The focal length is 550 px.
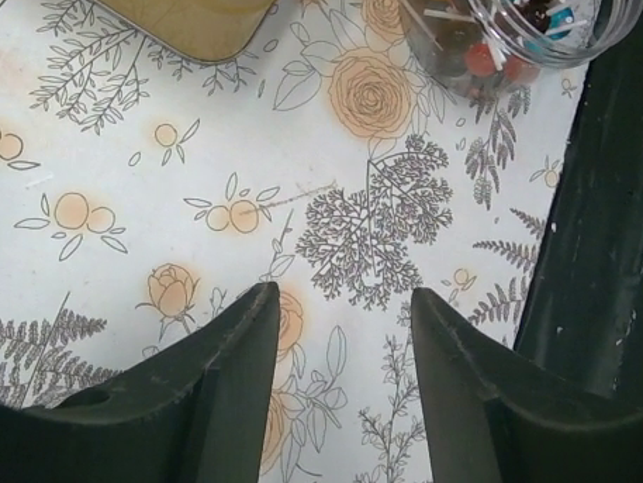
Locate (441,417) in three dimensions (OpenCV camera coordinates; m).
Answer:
(0.023, 0.033, 0.103)

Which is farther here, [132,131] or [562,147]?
[562,147]

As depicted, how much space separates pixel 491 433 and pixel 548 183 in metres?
0.228

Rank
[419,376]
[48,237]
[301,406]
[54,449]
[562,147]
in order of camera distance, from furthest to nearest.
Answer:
[562,147] > [301,406] > [48,237] > [419,376] > [54,449]

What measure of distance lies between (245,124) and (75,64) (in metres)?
0.064

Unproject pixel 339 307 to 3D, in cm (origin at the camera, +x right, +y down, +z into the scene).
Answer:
(0.8, 2.7, 22.8)

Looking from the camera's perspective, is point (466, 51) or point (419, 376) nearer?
point (419, 376)

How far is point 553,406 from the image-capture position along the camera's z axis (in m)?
0.070

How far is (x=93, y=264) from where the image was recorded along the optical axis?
0.198 m

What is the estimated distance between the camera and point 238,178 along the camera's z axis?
21.7 cm

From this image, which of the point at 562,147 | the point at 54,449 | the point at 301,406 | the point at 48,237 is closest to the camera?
the point at 54,449

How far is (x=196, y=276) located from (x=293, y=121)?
73 mm

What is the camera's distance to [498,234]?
0.257 m

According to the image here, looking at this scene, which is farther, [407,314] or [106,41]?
[407,314]

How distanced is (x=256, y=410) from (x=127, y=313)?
0.327 feet

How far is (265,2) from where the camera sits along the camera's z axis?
0.175m

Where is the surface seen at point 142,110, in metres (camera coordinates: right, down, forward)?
(-0.066, -0.049, 0.207)

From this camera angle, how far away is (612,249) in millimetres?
282

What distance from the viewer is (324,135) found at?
0.757 ft

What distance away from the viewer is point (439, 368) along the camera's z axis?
105mm

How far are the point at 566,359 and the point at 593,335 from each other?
21mm

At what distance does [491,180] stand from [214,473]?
209 mm

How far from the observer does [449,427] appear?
0.095 meters
